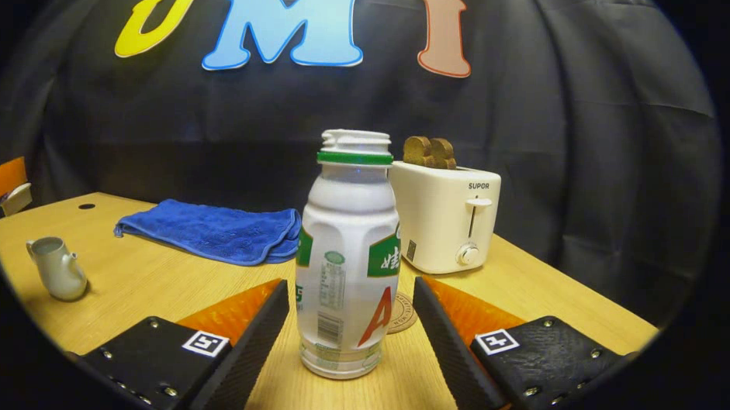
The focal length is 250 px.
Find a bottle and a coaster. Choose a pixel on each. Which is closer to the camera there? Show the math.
Bottle: at (347, 256), depth ≈ 11.0 cm
Coaster: at (404, 311), depth ≈ 23.5 cm
Compare the depths: 11.0 < 23.5
Answer: bottle
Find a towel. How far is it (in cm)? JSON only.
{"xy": [212, 233], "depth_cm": 35.0}
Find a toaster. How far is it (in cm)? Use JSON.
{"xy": [448, 216], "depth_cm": 29.6}
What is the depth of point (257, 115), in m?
0.471
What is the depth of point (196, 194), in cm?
49.5
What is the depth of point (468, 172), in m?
0.317
